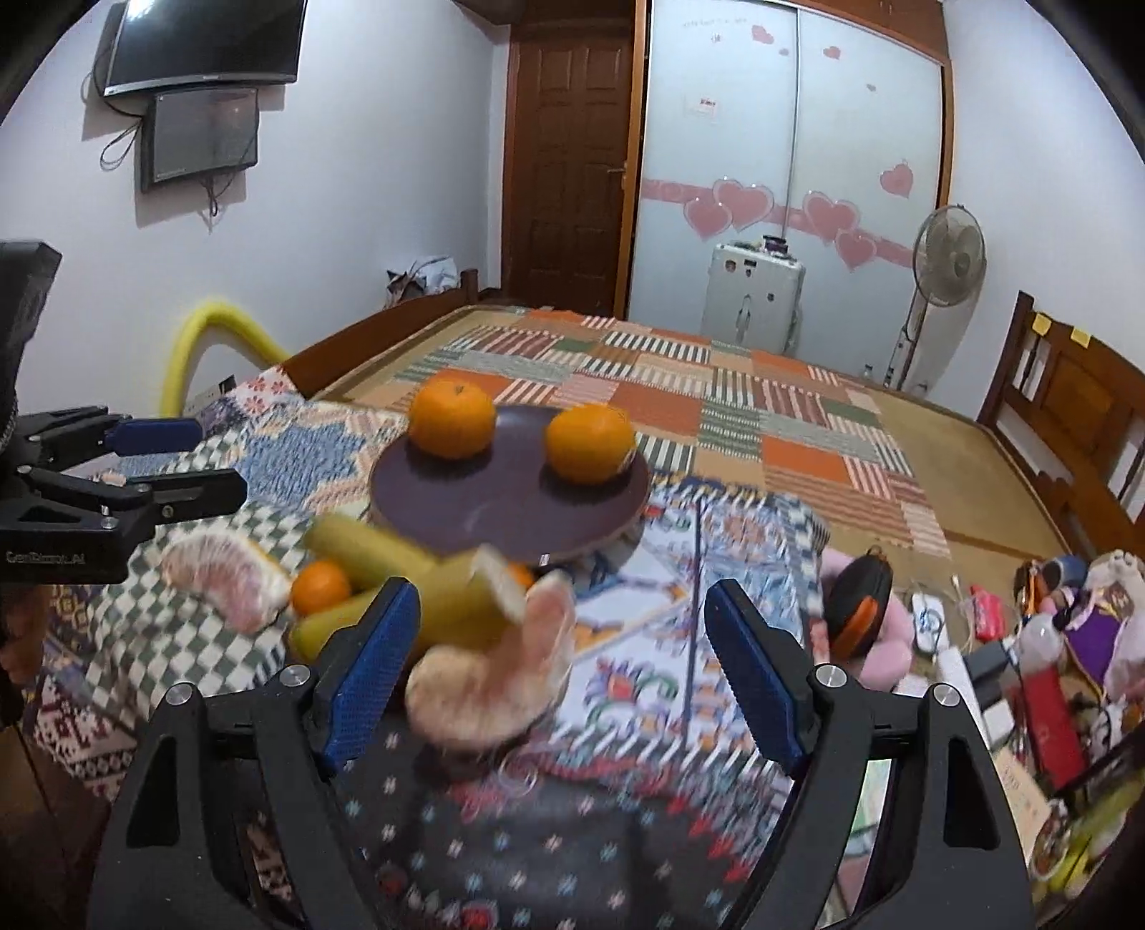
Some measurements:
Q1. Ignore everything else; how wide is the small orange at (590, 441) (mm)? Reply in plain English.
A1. Width-wise, the small orange at (590, 441) comes in at 61 millimetres.

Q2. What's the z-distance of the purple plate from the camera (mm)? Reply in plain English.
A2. Seen from the camera, the purple plate lies at a depth of 302 millimetres.

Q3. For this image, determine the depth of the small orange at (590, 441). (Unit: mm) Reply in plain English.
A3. The estimated depth of the small orange at (590, 441) from the camera is 289 millimetres.

